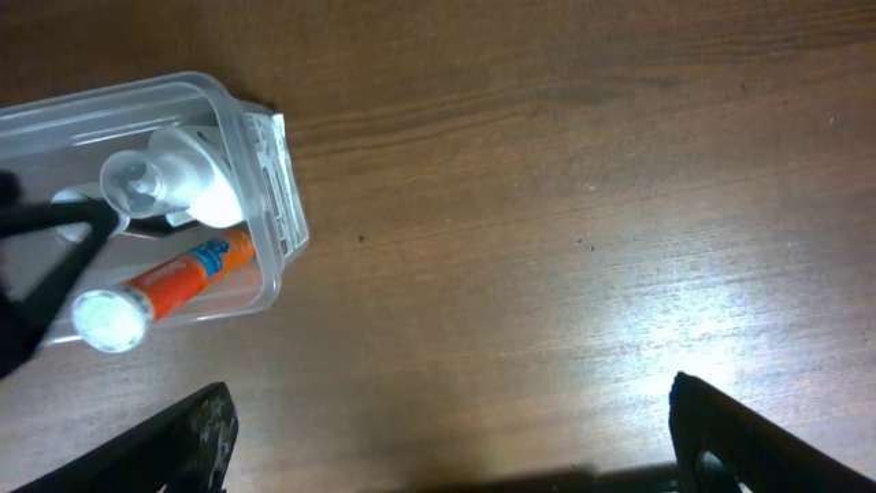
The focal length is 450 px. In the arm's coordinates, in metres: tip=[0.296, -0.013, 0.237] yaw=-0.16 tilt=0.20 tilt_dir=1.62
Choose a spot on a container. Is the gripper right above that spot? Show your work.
Container: at (69, 141)
Going straight down, the gripper lands at: (449, 215)
Offset right in the image ≈ -0.291 m
Offset up in the image ≈ 0.054 m
Image right, in the arm's axes = (cos(yaw), sin(yaw)) = (cos(-0.16), sin(-0.16)) = (0.987, -0.159)
Image up, in the arm's axes = (-sin(yaw), cos(yaw)) = (0.159, 0.987)
Move = offset right × image right + offset up × image up = -0.291 × (0.987, -0.159) + 0.054 × (0.159, 0.987) = (-0.279, 0.100) m
New position = tip + move = (0.296, -0.013) + (-0.279, 0.100) = (0.017, 0.087) m
Length of the move = √((-0.279)² + 0.100²) = 0.296 m
Lined up (within 0.02 m)? 0.296 ≥ 0.02, so no
